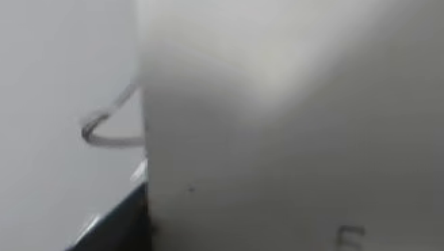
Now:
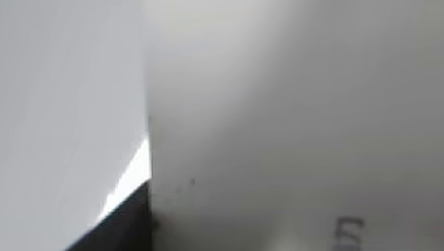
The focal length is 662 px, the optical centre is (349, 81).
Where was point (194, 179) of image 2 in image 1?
moved
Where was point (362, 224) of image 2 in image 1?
moved
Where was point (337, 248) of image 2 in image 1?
moved
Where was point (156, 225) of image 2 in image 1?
on the gripper
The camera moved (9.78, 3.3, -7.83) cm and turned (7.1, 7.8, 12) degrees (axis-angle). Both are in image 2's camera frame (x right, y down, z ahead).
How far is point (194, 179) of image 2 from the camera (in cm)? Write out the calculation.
Same point in image 1: it moved, so can't triangulate
Depth by eye ≈ 10.0 cm
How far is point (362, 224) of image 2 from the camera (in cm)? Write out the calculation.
Same point in image 1: it moved, so can't triangulate
Depth by eye ≈ 10.0 cm
